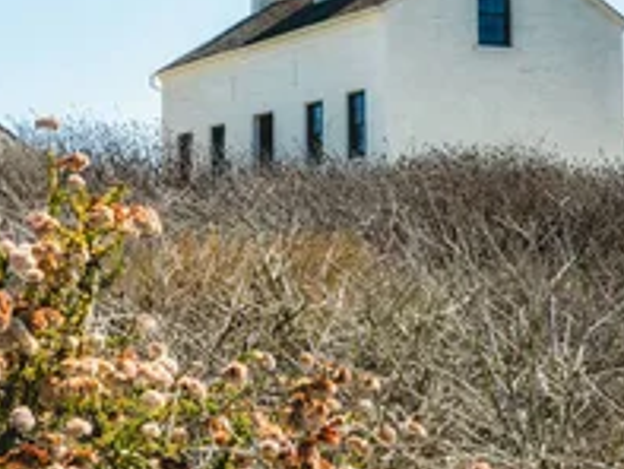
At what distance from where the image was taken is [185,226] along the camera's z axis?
10.3 metres

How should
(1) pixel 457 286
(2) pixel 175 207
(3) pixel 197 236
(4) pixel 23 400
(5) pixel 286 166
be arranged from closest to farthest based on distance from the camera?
(4) pixel 23 400 < (1) pixel 457 286 < (3) pixel 197 236 < (2) pixel 175 207 < (5) pixel 286 166

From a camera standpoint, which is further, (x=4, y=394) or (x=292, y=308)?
(x=292, y=308)

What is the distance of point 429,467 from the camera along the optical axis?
15.7 ft

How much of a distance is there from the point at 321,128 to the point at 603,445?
22.8 metres

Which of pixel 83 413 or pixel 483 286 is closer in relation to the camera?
pixel 83 413

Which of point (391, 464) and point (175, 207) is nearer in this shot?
point (391, 464)

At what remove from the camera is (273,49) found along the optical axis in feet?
96.1

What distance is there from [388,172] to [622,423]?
10.8 meters

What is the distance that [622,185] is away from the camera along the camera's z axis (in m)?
15.3

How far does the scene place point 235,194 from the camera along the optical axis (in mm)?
13538

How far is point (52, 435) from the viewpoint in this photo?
332 centimetres

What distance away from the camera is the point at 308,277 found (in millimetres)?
8291

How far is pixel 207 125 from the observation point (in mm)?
31511

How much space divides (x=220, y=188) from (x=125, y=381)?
10.6 m

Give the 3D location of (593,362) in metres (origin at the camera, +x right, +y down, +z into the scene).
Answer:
(1.04, 0.47, 6.56)

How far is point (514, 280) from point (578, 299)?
1.84 ft

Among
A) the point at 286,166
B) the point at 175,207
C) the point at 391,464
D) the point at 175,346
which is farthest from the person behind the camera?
the point at 286,166

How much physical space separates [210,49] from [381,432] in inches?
1113

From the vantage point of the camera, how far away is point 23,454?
3111 millimetres

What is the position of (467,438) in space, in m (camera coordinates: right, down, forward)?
(0.45, 0.59, 5.19)

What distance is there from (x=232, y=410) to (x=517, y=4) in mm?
24065

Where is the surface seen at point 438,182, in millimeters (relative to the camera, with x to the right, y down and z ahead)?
(1073, -443, 14968)
